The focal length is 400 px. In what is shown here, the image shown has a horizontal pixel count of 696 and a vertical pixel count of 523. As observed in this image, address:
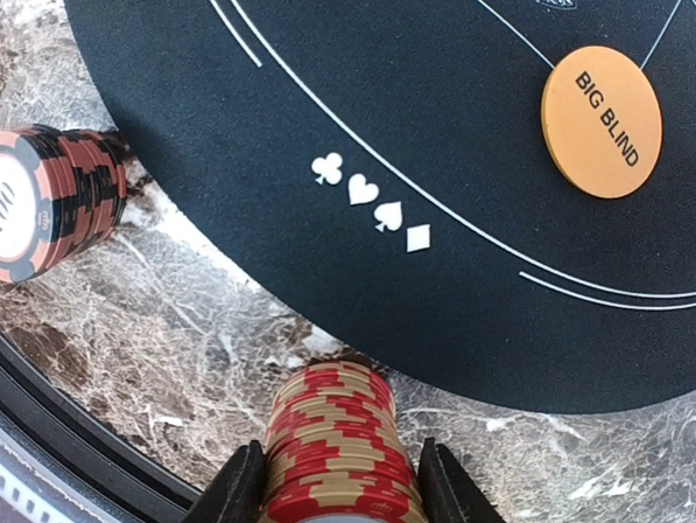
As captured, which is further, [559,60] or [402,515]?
[559,60]

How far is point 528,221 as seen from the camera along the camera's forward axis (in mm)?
113

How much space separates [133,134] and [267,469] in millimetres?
101

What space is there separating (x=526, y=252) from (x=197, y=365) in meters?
0.11

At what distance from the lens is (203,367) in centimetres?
12.6

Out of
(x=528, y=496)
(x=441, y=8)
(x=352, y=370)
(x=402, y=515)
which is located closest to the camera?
(x=402, y=515)

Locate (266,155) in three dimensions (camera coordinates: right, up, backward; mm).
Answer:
(-23, 29, -107)

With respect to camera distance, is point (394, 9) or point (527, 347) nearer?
point (394, 9)

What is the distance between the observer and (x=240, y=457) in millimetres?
82

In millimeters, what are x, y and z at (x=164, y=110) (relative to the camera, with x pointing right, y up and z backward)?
(-53, 44, -103)

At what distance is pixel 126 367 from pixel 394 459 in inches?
3.94

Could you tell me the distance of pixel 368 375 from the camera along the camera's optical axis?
122mm

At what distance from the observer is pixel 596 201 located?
0.11 meters

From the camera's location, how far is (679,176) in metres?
0.11

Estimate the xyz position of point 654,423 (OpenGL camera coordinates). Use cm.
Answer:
(14.6, -7.6, -14.1)

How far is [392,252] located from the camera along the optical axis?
115mm

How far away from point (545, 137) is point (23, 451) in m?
0.26

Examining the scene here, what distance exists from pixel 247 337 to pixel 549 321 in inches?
3.94

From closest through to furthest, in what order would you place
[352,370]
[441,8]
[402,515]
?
1. [402,515]
2. [441,8]
3. [352,370]

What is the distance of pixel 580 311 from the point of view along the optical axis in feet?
0.40

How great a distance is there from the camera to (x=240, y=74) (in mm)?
101

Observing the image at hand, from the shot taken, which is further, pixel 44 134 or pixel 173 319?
pixel 173 319

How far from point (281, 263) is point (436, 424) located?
0.08m
